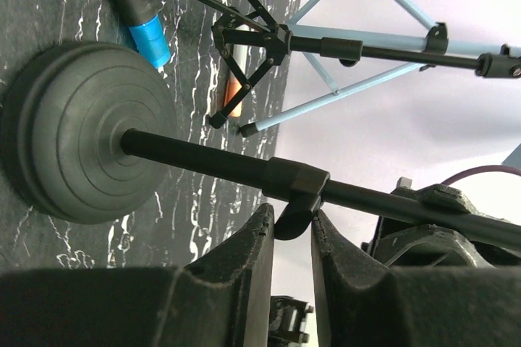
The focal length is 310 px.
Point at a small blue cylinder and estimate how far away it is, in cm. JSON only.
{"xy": [147, 34], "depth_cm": 21.2}
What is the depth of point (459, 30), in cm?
70.5
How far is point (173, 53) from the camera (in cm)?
27.0
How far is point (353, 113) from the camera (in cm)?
77.0
